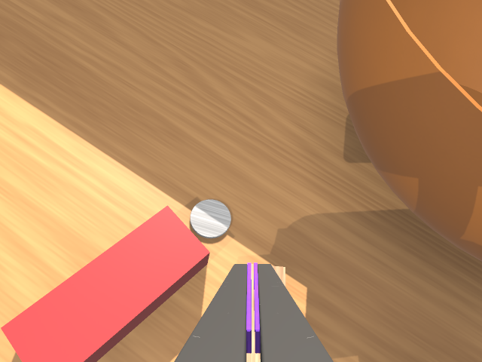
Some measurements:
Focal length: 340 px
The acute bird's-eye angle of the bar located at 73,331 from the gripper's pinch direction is 44°.
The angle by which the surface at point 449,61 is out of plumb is 49°.
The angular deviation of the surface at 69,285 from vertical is 90°.
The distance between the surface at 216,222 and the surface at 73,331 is 3.1 inches.
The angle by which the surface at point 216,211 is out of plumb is 90°.
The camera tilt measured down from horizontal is 60°.
